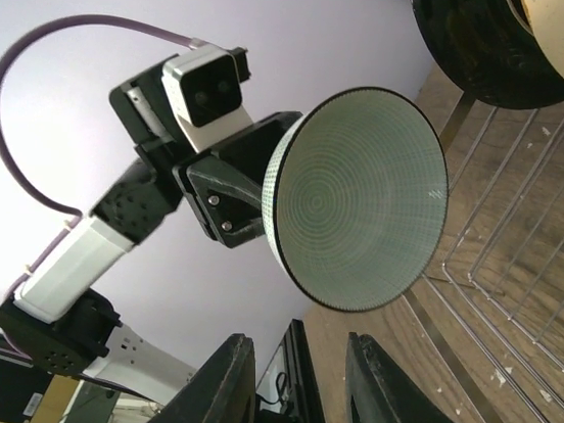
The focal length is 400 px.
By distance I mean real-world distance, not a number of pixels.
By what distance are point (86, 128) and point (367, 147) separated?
0.688 metres

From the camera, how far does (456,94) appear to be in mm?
592

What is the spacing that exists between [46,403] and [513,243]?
43.95 inches

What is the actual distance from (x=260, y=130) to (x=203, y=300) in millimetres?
687

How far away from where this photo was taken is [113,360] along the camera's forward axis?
507 millimetres

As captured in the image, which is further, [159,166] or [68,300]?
[68,300]

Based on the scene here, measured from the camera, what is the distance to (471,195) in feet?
1.496

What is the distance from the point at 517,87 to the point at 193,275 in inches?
29.18

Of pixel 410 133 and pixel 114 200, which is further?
pixel 114 200

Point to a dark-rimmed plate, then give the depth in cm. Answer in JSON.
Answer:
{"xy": [475, 45], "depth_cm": 26.6}

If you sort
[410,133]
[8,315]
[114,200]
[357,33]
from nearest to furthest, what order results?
[410,133] → [114,200] → [8,315] → [357,33]

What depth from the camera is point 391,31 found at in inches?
30.32

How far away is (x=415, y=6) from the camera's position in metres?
0.260

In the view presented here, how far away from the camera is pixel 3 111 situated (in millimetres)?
736

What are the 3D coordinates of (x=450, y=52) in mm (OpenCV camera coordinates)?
(117, -110, 272)

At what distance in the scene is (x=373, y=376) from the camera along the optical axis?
6.8 centimetres

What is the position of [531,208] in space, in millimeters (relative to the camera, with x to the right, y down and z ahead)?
(232, -2, 360)

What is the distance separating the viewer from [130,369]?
1.697 feet
